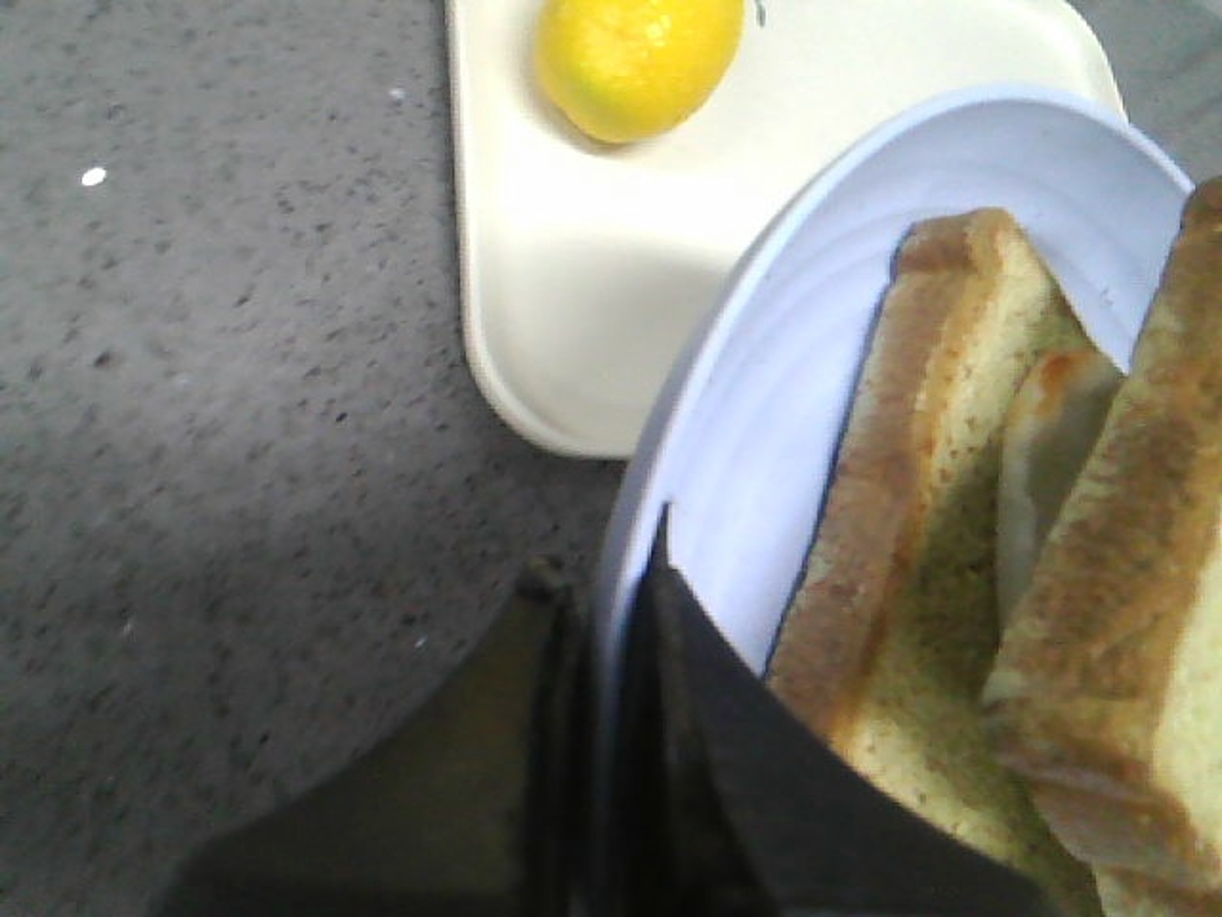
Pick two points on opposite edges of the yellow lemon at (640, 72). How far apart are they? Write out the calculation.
Physical span ≈ 6.0 cm
Edge pixels: (535, 72), (726, 72)
Span in pixels = 726 − 535 = 191 px
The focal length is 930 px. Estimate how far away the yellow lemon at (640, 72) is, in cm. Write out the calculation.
Distance from the camera = focal length × physical span ÷ span in pixels = 930 × 6.0 ÷ 191 = 29.2 cm
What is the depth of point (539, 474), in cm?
25.6
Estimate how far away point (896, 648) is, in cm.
15.6
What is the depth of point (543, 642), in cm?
9.7
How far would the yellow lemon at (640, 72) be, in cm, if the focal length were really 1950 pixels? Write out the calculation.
Distance from the camera = focal length × physical span ÷ span in pixels = 1950 × 6.0 ÷ 191 = 61.3 cm
